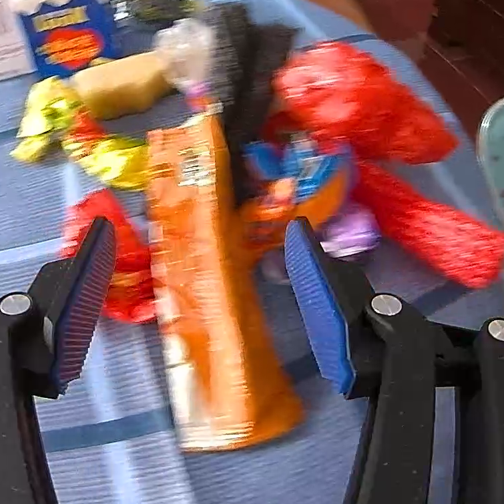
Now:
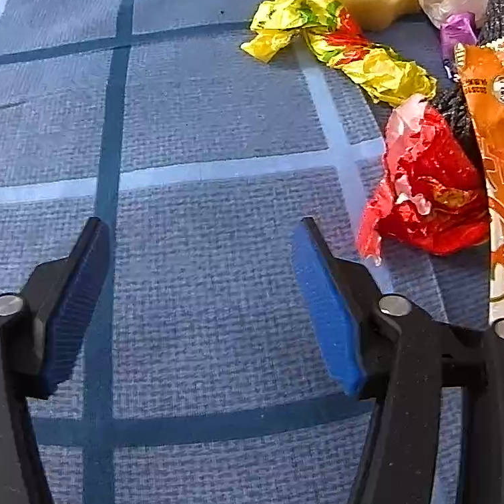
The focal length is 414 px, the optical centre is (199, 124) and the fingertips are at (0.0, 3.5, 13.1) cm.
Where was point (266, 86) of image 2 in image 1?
[32, 185]
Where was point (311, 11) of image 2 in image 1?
[56, 115]
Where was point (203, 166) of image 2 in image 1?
out of view
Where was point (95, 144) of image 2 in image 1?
out of view
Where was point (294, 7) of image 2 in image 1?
[45, 114]
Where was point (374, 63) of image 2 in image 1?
[97, 157]
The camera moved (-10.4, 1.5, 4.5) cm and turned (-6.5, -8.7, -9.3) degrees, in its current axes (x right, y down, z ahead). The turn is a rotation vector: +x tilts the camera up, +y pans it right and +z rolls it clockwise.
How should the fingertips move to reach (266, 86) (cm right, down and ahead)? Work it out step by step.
Same point in image 1: (32, 185)
Lens distortion: too large to triangulate
Depth by eye: about 20.9 cm
Right of the camera = (x - centre x) * depth / focal length = (266 - 199) * 20.9 / 414 = 3.4 cm
Down from the camera = (y - centre y) * depth / focal length = (86 - 124) * 20.9 / 414 = -1.9 cm
Offset = (right, down, depth) - fingertips = (3.4, -1.9, 20.9) - (0.0, 3.5, 13.1) = (3.4, -5.4, 7.8) cm
Between the fingers? no
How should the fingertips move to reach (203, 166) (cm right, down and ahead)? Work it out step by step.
Same point in image 1: out of view, so can't triangulate
Depth by eye: about 17.8 cm
Right of the camera = (x - centre x) * depth / focal length = (203 - 199) * 17.8 / 414 = 0.2 cm
Down from the camera = (y - centre y) * depth / focal length = (166 - 124) * 17.8 / 414 = 1.8 cm
Offset = (right, down, depth) - fingertips = (0.2, 1.8, 17.8) - (0.0, 3.5, 13.1) = (0.2, -1.7, 4.7) cm
Between the fingers? no
